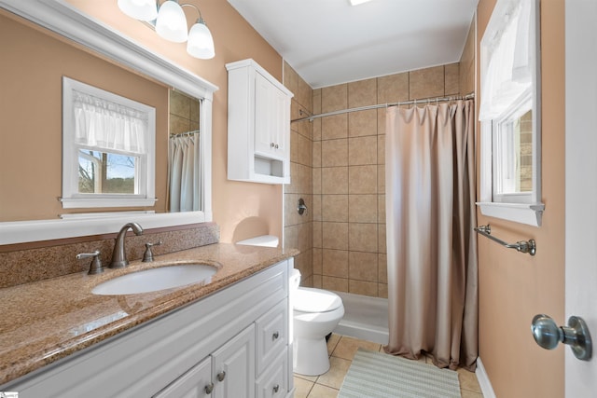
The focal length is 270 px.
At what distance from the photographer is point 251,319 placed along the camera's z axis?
3.51ft

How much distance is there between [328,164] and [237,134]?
151 cm

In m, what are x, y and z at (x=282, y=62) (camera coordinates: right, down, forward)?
(-0.15, -1.24, 2.45)

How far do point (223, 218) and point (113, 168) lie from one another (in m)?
0.72

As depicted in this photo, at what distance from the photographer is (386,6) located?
1.81m

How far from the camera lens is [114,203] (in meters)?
1.12

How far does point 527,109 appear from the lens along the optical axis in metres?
1.16

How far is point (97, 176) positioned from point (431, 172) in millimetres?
1980

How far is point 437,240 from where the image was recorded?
6.42ft

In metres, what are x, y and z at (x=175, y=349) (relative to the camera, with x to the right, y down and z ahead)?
(-0.34, 0.42, 0.75)

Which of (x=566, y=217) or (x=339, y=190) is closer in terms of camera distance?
(x=566, y=217)

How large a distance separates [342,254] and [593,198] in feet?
8.65

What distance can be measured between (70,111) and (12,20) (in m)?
0.29

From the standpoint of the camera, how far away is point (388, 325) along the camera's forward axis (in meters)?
2.20

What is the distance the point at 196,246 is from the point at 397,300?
149cm

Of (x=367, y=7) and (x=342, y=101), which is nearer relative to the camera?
(x=367, y=7)

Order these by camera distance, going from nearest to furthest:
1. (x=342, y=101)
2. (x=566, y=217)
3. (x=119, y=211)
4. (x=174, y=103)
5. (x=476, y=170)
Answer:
1. (x=566, y=217)
2. (x=119, y=211)
3. (x=174, y=103)
4. (x=476, y=170)
5. (x=342, y=101)

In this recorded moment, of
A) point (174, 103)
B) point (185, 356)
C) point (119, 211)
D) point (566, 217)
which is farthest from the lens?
point (174, 103)

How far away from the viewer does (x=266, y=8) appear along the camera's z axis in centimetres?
184

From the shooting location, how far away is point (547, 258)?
85cm

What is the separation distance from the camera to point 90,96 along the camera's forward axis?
41.3 inches

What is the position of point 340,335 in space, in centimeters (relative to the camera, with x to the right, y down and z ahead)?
(34, 113, 222)

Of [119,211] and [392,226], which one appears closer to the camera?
[119,211]
